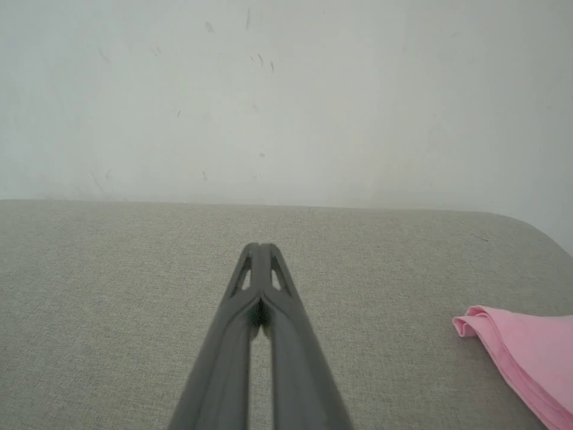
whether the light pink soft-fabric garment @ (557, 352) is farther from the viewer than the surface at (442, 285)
no
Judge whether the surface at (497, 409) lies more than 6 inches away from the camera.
yes
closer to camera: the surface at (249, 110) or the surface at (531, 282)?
surface at (531, 282)
